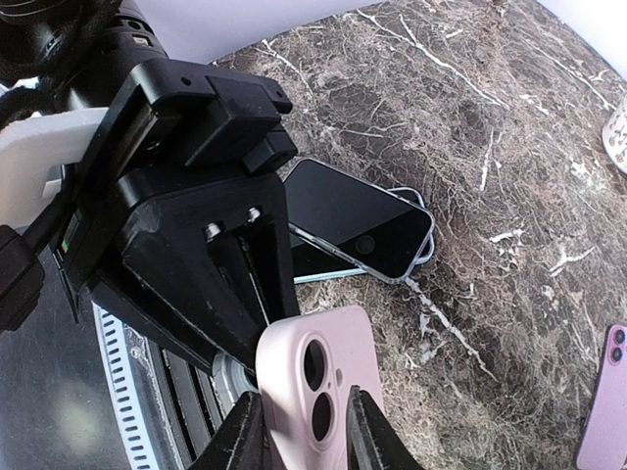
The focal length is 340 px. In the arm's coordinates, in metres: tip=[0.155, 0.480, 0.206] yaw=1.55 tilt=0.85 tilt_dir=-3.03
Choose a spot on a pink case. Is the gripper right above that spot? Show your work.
Pink case: at (343, 332)
Where the gripper would land: (305, 406)
Offset right in the image: about 0.011 m
Offset up in the image: about 0.024 m
Image right, in the arm's axes = (cos(yaw), sin(yaw)) = (cos(1.55), sin(1.55)) = (0.021, 1.000)
Image up, in the arm's axes = (-sin(yaw), cos(yaw)) = (-1.000, 0.021)
Move = offset right * image right + offset up * image up = 0.011 * (0.021, 1.000) + 0.024 * (-1.000, 0.021) = (-0.024, 0.012) m
Target = tip + move = (0.155, 0.480) + (-0.024, 0.012) = (0.131, 0.492) m
Length of the move = sqrt((-0.024)^2 + 0.012^2) = 0.027 m
Lined up (within 0.02 m)? 0.027 >= 0.02, so no
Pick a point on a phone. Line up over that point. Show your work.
Phone: at (377, 232)
Where the gripper would land: (305, 406)
Offset right in the image: about 0.038 m
Offset up in the image: about 0.125 m
Image right, in the arm's axes = (cos(yaw), sin(yaw)) = (cos(1.55), sin(1.55)) = (0.021, 1.000)
Image up, in the arm's axes = (-sin(yaw), cos(yaw)) = (-1.000, 0.021)
Move = offset right * image right + offset up * image up = 0.038 * (0.021, 1.000) + 0.125 * (-1.000, 0.021) = (-0.124, 0.041) m
Target = tip + move = (0.155, 0.480) + (-0.124, 0.041) = (0.031, 0.521) m
Length of the move = sqrt((-0.124)^2 + 0.041^2) = 0.131 m
Lined up to begin with (within 0.02 m)? 0.131 >= 0.02, so no
